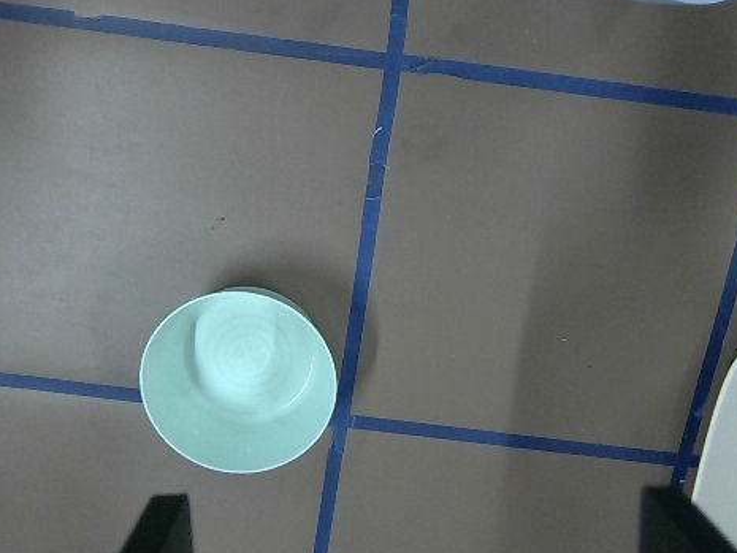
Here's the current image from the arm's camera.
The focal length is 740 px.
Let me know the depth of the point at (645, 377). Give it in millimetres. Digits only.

496

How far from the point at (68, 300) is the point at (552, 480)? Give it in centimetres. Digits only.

34.7

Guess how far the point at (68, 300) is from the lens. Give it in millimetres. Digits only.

476

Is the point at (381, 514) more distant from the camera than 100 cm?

No.

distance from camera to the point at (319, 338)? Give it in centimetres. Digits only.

43.7

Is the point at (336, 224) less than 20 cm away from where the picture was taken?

No.

